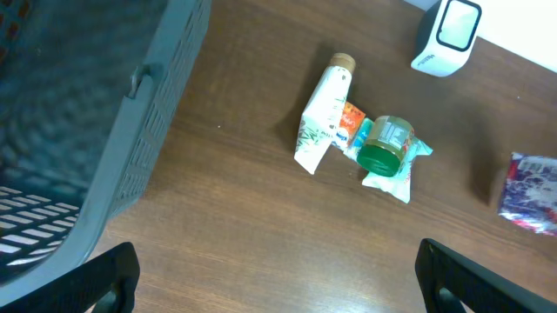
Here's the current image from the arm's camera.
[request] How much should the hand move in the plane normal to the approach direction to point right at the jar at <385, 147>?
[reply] The alignment correction needed for the jar at <385, 147> in gripper coordinates is 6.4 in right and 4.1 in down.
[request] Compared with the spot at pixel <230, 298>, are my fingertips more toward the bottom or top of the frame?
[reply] The fingertips are closer to the top edge than the spot at pixel <230, 298>.
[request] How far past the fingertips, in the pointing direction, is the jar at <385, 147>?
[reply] Only counting the approach direction, the jar at <385, 147> is forward of the fingertip plane by 12.8 in.
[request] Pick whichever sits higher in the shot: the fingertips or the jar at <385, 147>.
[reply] The jar at <385, 147> is higher in the shot.
